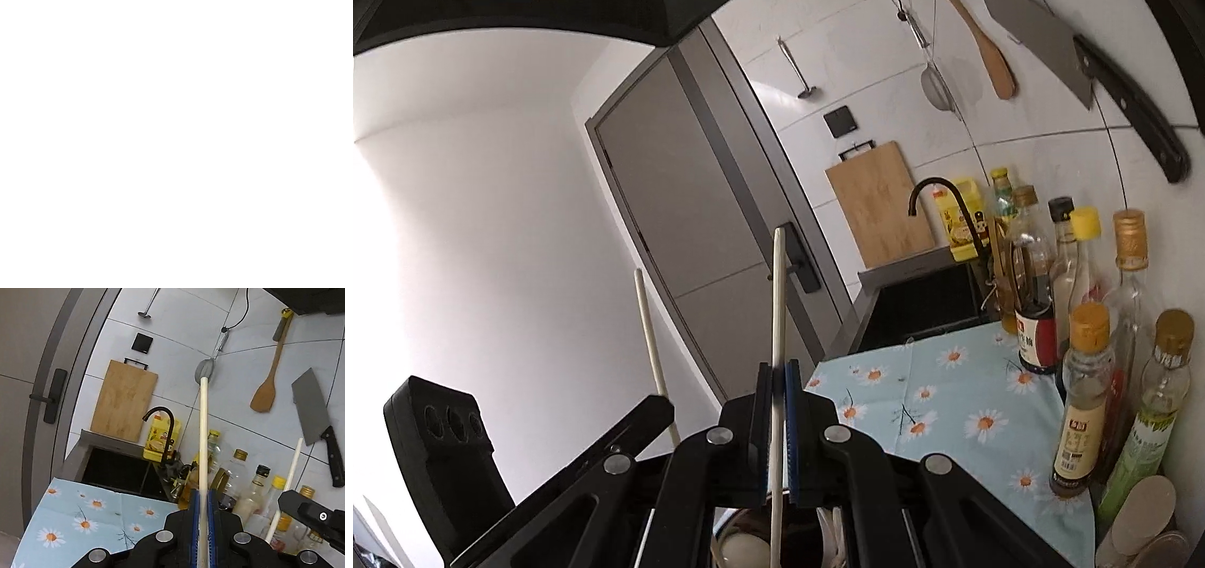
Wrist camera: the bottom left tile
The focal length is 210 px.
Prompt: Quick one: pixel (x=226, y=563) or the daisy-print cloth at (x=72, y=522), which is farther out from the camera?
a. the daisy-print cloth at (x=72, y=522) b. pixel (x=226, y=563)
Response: a

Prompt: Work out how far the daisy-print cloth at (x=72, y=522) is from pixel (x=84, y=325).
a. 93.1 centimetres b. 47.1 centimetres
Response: a

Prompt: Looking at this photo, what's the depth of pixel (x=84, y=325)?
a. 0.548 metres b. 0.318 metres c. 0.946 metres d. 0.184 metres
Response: c

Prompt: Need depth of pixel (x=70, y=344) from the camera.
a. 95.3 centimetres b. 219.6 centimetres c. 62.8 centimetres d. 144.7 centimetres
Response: a

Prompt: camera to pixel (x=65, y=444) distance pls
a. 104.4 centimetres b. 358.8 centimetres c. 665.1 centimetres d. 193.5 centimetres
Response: a

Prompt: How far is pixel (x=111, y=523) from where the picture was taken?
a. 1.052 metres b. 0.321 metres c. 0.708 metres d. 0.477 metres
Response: d

